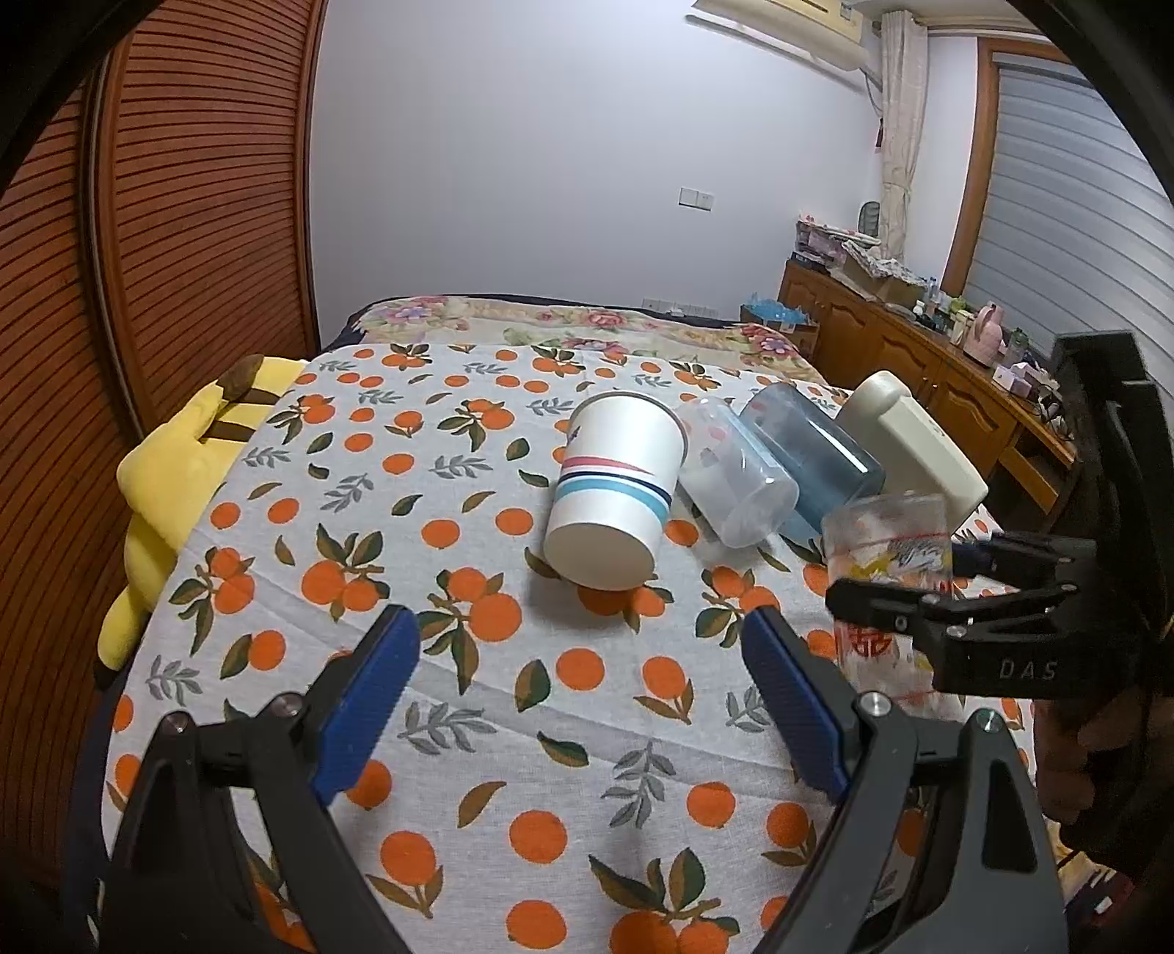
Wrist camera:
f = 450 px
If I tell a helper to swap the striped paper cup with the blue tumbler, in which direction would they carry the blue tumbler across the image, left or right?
left
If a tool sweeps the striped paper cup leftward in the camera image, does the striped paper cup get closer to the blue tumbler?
no
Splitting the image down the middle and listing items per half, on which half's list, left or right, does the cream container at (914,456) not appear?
left
